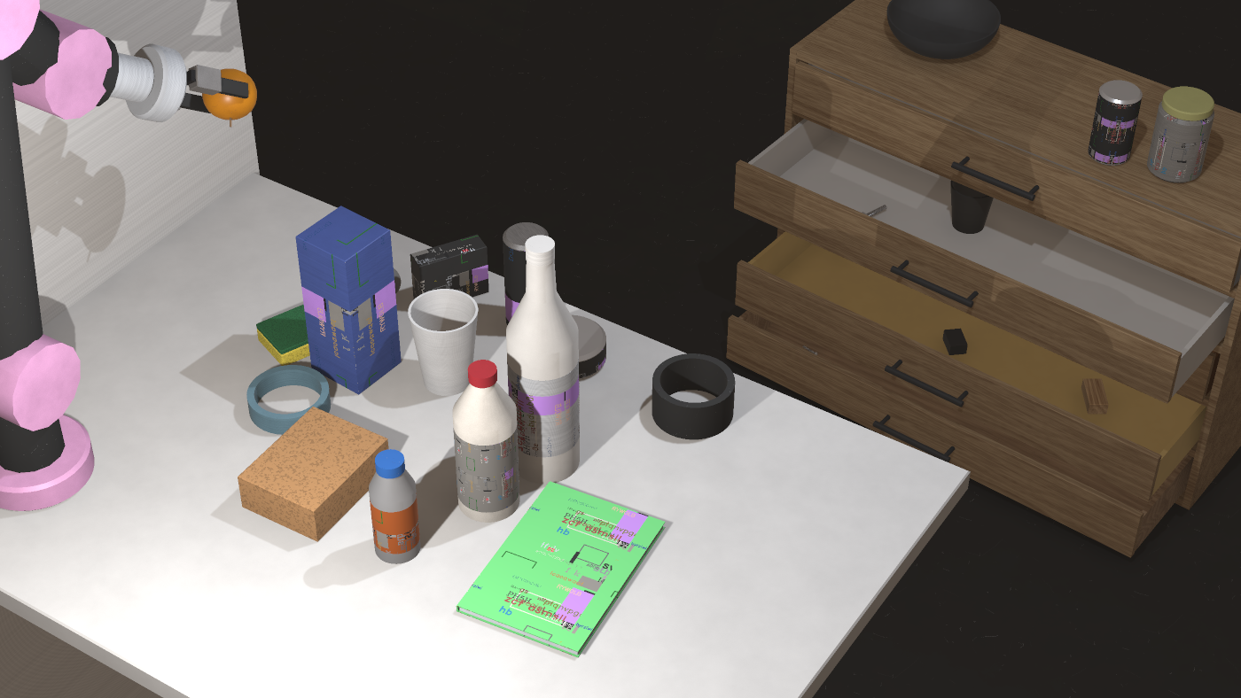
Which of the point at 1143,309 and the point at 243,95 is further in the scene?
the point at 1143,309

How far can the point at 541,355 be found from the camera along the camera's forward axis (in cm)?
212.0

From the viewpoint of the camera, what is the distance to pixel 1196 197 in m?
3.166

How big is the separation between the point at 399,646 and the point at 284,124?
8.038 ft

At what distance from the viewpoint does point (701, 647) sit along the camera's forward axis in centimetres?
206.1

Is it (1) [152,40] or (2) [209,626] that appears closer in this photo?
(2) [209,626]

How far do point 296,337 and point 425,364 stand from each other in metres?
0.172

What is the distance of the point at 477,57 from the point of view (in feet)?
14.890

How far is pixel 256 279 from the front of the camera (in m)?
2.512

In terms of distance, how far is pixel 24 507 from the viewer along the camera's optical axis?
2.194 metres

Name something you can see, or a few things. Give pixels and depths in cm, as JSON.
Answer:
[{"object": "bottle", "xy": [486, 446], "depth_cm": 212.2}, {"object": "box", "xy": [349, 298], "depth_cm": 225.9}]

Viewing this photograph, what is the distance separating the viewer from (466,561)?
2.150m

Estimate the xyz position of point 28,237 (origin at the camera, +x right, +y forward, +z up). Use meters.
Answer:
(-0.595, 2.059, 0.112)

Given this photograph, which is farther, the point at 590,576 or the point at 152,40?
the point at 152,40

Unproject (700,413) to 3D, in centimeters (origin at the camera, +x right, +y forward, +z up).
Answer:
(8.9, 227.0, -7.1)

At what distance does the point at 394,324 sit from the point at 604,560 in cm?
40.7

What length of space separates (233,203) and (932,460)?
968mm

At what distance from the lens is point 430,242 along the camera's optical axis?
4.022 meters
